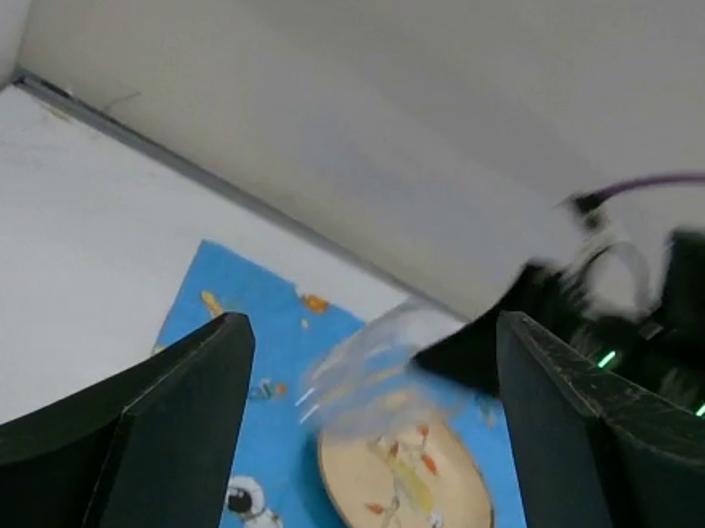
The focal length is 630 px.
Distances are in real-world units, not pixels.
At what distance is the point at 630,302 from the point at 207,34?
695 mm

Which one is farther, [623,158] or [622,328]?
[623,158]

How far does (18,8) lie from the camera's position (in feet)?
2.21

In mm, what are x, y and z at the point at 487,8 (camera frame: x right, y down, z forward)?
(150, -284, 683)

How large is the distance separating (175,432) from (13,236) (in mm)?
538

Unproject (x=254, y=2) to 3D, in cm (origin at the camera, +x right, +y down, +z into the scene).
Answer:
(-10.7, -28.8, 69.2)

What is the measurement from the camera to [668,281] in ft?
1.12

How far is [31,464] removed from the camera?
0.207 feet

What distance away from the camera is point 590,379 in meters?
0.10

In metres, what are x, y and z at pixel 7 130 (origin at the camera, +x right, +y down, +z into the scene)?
(-0.348, -0.135, 0.653)

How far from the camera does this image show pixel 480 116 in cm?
75.8

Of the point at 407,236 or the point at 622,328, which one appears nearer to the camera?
the point at 622,328

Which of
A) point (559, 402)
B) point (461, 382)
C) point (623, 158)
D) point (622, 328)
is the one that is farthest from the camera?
point (623, 158)

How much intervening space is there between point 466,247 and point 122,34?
50.5 centimetres

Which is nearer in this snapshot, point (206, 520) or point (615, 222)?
point (206, 520)

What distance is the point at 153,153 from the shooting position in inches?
30.34

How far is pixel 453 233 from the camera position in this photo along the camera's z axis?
860 mm

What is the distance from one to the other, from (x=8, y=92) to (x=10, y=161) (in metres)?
0.12

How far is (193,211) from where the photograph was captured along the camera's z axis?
735 mm

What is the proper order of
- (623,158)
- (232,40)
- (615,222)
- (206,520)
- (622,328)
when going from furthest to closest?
1. (615,222)
2. (623,158)
3. (232,40)
4. (622,328)
5. (206,520)

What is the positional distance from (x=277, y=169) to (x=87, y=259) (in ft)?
0.95

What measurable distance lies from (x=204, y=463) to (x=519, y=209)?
770 millimetres

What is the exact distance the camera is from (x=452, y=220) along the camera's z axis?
848 millimetres
